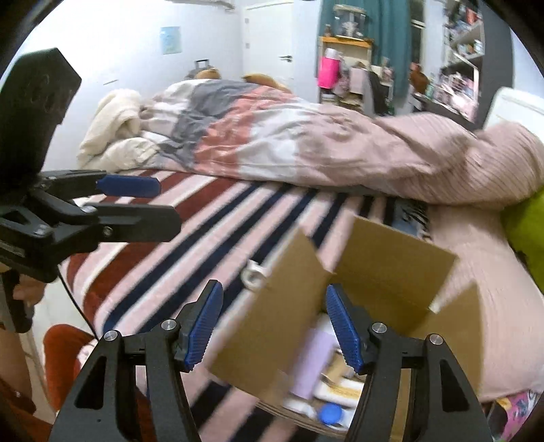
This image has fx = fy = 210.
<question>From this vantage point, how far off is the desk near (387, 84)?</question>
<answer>Depth: 163.9 cm.</answer>
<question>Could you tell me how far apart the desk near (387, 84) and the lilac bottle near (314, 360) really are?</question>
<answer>Approximately 262.5 cm.</answer>
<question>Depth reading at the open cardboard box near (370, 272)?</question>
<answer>19.8 cm.</answer>
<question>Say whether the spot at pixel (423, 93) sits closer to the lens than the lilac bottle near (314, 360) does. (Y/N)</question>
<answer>N</answer>
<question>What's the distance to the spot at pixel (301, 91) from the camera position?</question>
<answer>About 244.7 cm from the camera.</answer>
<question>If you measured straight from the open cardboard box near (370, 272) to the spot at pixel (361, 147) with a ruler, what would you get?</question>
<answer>32.4 cm</answer>
